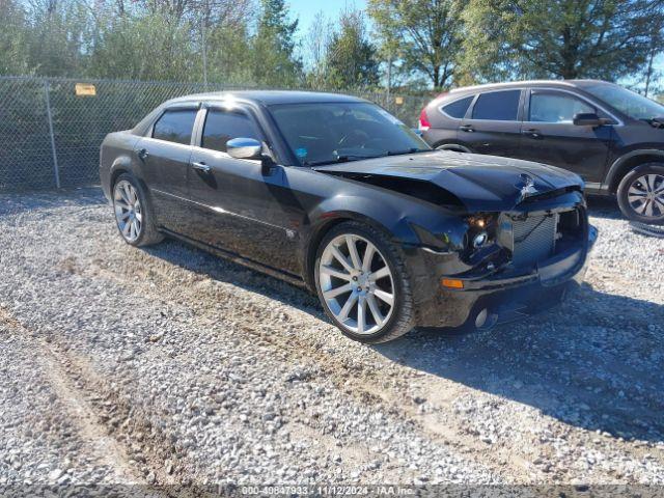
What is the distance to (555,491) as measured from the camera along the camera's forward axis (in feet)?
7.78

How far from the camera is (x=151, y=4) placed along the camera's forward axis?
22.5 meters

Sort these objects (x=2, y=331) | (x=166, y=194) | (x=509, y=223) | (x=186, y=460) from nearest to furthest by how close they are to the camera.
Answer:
(x=186, y=460)
(x=509, y=223)
(x=2, y=331)
(x=166, y=194)

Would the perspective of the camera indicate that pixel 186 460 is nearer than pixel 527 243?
Yes

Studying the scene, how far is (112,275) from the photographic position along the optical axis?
5172 mm

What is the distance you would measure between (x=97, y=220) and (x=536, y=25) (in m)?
19.5

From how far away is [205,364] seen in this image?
3426 millimetres

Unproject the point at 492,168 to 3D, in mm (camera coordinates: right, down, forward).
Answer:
(1064, -534, 3779)

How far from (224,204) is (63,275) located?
5.96ft

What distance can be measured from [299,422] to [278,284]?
2.05 meters

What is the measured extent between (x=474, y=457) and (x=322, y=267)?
163cm

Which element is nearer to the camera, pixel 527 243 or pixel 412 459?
pixel 412 459

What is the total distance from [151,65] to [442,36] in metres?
20.9

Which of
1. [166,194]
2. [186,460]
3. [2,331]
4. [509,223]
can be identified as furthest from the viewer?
[166,194]

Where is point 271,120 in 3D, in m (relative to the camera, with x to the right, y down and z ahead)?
(-0.46, -0.98, 4.33)

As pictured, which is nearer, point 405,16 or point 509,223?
point 509,223

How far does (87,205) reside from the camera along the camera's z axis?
865 centimetres

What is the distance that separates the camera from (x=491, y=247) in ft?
10.9

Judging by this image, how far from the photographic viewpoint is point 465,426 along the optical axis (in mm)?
2838

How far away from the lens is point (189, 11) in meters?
23.8

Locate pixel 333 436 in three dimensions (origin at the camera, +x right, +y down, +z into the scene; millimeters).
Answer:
(8, 906, 2754)

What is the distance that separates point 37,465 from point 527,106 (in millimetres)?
7163

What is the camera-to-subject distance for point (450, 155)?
14.5 ft
